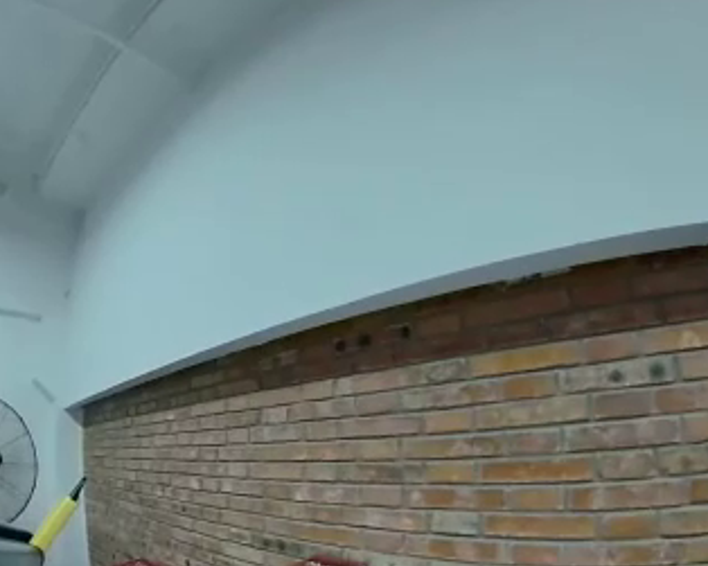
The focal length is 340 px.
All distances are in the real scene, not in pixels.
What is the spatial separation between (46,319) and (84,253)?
560mm

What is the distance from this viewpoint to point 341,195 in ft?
2.931

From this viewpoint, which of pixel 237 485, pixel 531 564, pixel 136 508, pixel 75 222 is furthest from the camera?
pixel 75 222

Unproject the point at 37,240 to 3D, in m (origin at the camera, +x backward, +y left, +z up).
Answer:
(-2.098, 2.381, 0.508)

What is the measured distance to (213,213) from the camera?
1.209 metres

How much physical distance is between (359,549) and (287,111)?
53.12 inches

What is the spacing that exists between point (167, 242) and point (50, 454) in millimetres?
1805

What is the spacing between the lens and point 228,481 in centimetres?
94.9

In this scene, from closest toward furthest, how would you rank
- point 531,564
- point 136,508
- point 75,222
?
point 531,564 < point 136,508 < point 75,222

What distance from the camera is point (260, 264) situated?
974mm

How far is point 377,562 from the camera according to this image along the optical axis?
62.8cm

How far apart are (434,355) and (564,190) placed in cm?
43.2

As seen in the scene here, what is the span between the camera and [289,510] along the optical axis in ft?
2.620

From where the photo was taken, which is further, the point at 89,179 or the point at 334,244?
the point at 89,179

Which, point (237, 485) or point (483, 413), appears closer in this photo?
point (483, 413)

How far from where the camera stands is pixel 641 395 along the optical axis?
0.527 m

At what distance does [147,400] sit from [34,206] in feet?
6.957

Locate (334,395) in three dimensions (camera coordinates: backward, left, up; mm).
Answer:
(-865, 49, -295)

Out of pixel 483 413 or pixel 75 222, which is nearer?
pixel 483 413

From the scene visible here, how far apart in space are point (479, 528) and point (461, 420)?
238 mm

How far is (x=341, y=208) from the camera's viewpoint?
87.7 centimetres

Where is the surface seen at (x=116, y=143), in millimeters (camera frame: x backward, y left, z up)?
(-2022, 1517, 1024)

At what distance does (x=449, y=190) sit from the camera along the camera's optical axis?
29.06 inches
